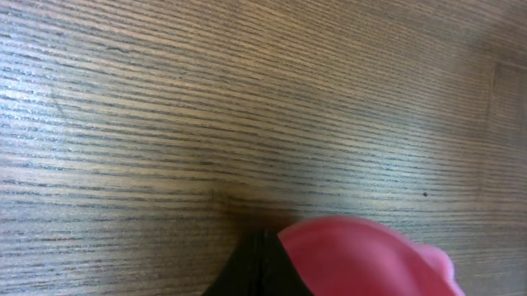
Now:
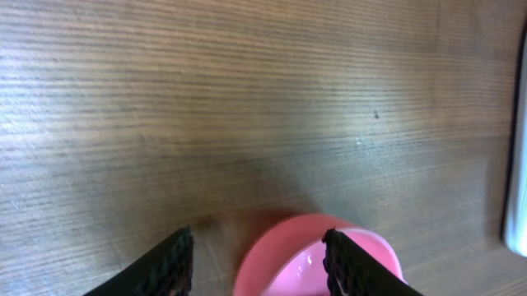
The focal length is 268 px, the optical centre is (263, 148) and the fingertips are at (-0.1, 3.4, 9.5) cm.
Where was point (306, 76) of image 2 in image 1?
[366, 149]
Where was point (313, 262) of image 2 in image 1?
out of view
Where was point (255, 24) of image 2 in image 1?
[328, 97]
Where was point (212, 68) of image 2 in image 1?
[284, 133]
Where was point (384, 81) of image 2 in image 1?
[435, 161]
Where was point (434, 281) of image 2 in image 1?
out of view
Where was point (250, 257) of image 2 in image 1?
out of view
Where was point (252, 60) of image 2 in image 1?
[320, 129]
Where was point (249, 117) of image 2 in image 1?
[310, 183]
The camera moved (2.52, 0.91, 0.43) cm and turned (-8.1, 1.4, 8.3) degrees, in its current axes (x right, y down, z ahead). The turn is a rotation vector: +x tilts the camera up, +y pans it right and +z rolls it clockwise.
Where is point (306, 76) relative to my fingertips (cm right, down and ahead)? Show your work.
Match in image 1: (366, 149)
Lens distortion: small
With the camera's turn undone = (366, 149) rotated by (8.1, -1.4, -8.3) degrees = (356, 97)
Disparity in x = 356 − 306 = 50 px
Pixels from centre = 356 − 263 = 93 px
Depth = (focal length × move right − pixels from centre × move ahead) / disparity = (268 × 2.52 − 93 × 0.43) / 50 = (675.36 − 39.99) / 50 = 635.37 / 50 = 12.7 cm
Right of the camera = (x − centre x) × depth / focal length = (306 − 263) × 12.7 / 268 = 2.0 cm
Down from the camera = (y − centre y) × depth / focal length = (76 − 148) × 12.7 / 268 = -3.4 cm
From the fingertips = (right, down, depth) − fingertips = (2.0, -3.4, 12.7) − (-0.1, 3.4, 9.5) = (2.1, -6.8, 3.2) cm
Between the fingers? no
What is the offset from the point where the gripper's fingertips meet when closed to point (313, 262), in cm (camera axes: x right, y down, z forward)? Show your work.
Match in image 1: out of view, so can't triangulate
Depth ≈ 12.5 cm
Right of the camera = (x − centre x) × depth / focal length = (313 − 263) × 12.5 / 268 = 2.3 cm
Down from the camera = (y − centre y) × depth / focal length = (262 − 148) × 12.5 / 268 = 5.3 cm
From the fingertips = (right, down, depth) − fingertips = (2.3, 5.3, 12.5) − (-0.1, 3.4, 9.5) = (2.4, 1.9, 3.0) cm
Between the fingers? no
